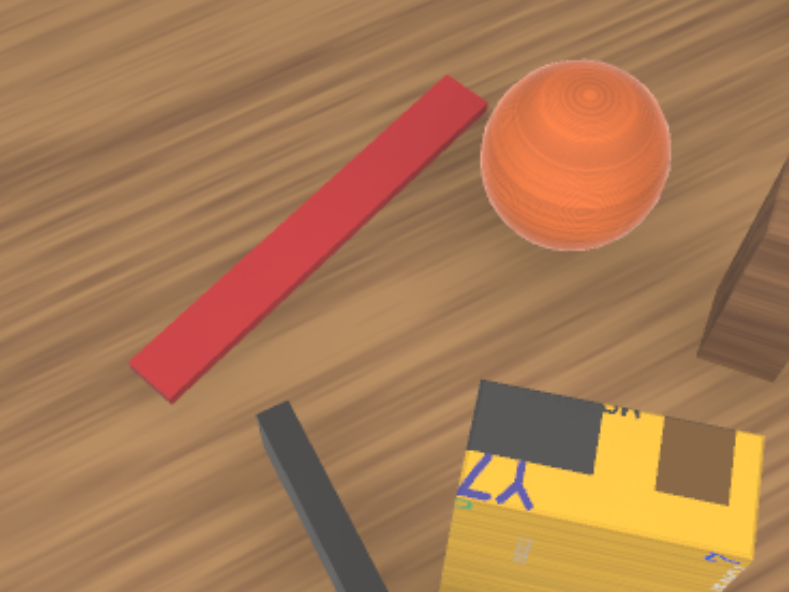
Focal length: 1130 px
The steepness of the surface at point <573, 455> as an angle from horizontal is 0°.
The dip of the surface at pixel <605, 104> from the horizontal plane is 10°.
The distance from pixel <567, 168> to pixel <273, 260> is 3.8 inches.
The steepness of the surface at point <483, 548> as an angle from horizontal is 90°.
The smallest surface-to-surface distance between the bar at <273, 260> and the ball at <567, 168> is 0.9 inches.
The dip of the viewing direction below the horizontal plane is 60°.
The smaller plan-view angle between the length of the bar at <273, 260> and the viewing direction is 40°.
